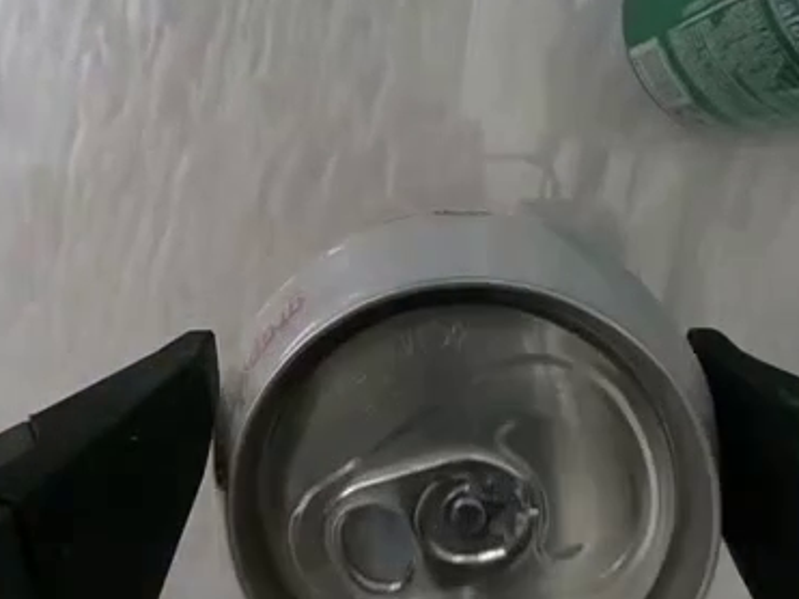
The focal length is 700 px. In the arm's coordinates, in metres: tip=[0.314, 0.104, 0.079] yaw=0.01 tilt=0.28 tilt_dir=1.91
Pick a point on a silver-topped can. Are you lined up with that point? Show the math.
Silver-topped can: pixel (464, 436)
Going straight down, the gripper lands at: (452, 368)
Offset right in the image ≈ 0.002 m
Offset up in the image ≈ -0.006 m
Image right, in the arm's axes = (cos(yaw), sin(yaw)) = (cos(0.01), sin(0.01)) = (1.000, 0.010)
Image up, in the arm's axes = (-sin(yaw), cos(yaw)) = (-0.010, 1.000)
Move = offset right * image right + offset up * image up = 0.002 * (1.000, 0.010) + (-0.006) * (-0.010, 1.000) = (0.002, -0.006) m
Target = tip + move = (0.314, 0.104) + (0.002, -0.006) = (0.316, 0.098) m
Distance to move = sqrt(0.002^2 + (-0.006)^2) = 0.006 m
Lined up (within 0.02 m)? 0.006 < 0.02, so yes
